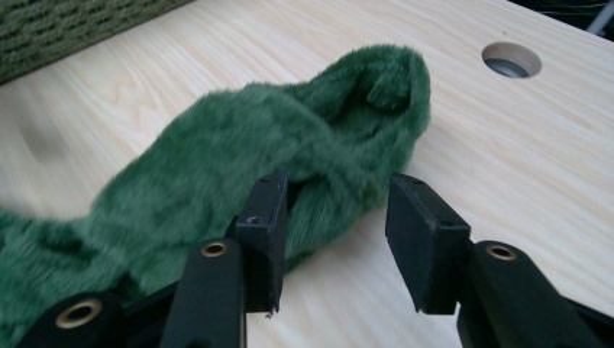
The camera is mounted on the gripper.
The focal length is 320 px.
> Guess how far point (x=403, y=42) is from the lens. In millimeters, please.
295 millimeters
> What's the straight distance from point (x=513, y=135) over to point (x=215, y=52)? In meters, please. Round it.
0.26 meters
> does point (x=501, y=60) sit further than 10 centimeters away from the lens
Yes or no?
Yes
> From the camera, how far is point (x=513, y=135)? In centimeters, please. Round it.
23 centimeters
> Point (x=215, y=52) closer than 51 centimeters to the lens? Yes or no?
Yes
